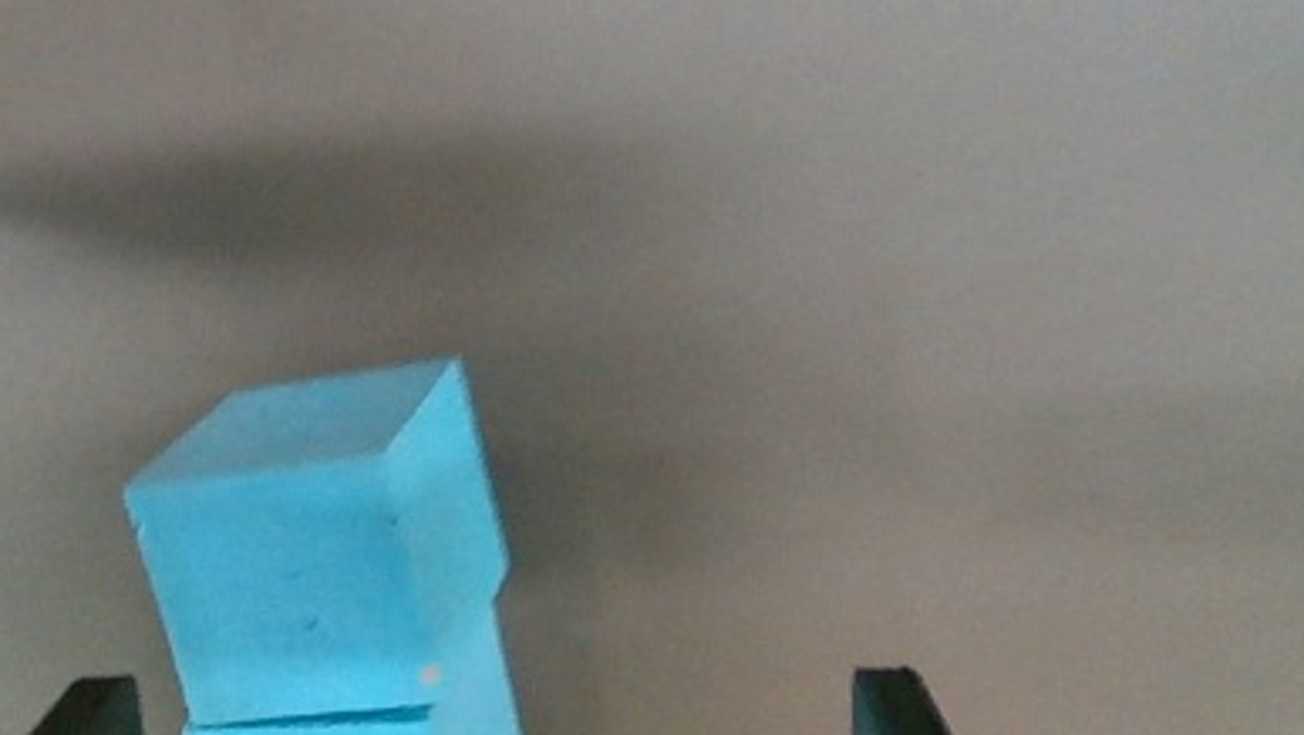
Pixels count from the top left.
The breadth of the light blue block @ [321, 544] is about 3.2 in.
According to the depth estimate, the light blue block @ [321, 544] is 10.9 in from the camera.
